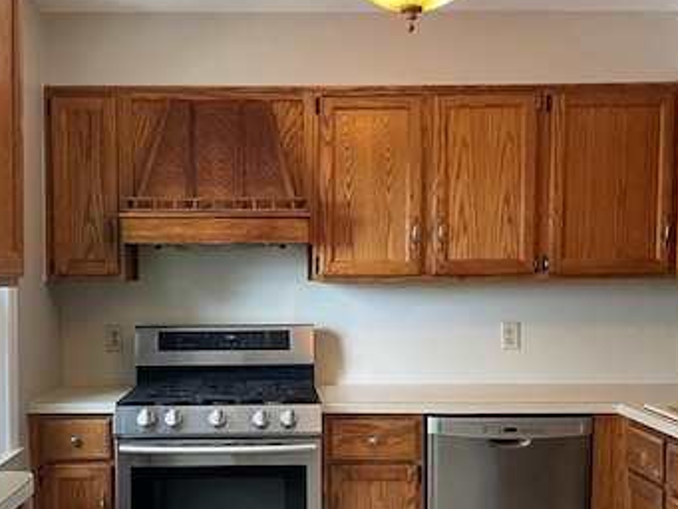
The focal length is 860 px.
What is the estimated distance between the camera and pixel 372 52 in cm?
356

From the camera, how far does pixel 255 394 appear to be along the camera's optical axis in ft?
10.4

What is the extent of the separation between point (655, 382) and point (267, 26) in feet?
7.28

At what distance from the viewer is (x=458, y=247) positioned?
11.4 feet

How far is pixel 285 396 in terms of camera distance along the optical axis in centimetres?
313

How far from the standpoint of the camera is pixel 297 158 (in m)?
3.46

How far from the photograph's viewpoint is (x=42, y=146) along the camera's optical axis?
3.35 metres

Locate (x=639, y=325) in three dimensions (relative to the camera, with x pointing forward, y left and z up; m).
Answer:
(3.81, -1.29, -0.31)

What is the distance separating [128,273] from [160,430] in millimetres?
719

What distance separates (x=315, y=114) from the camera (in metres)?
3.48

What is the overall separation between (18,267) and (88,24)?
5.39 feet

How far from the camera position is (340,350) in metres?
3.70

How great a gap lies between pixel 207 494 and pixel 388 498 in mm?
677

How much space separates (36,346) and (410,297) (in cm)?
157

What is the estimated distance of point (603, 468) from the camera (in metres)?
3.19

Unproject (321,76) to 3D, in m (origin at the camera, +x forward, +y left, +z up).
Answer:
(3.54, 0.08, 0.71)

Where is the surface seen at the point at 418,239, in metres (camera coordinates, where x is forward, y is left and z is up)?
(3.46, -0.31, 0.05)

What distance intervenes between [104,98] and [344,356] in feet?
4.80
